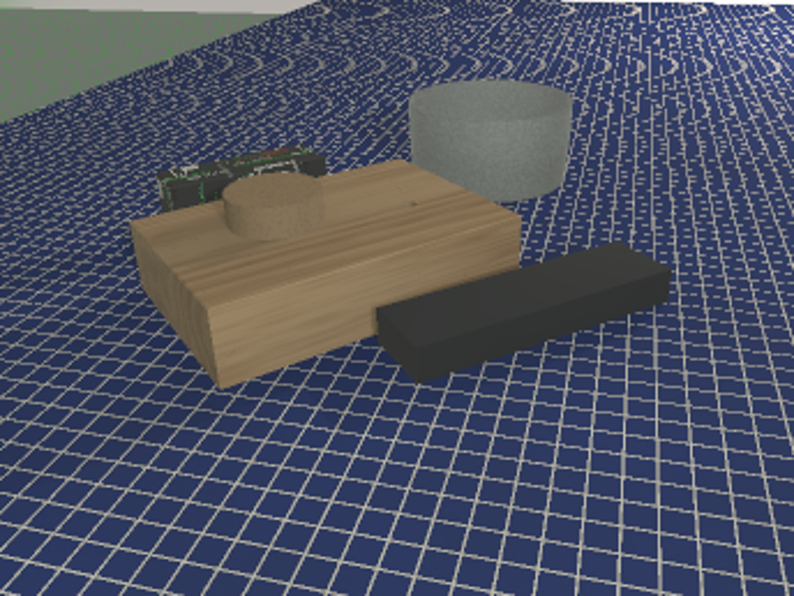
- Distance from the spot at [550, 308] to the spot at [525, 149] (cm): 12 cm
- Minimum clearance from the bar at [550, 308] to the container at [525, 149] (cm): 8 cm
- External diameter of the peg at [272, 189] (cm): 3 cm
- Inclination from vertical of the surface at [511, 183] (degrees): 5°
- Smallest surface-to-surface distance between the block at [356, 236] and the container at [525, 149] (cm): 3 cm
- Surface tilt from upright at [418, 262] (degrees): 0°
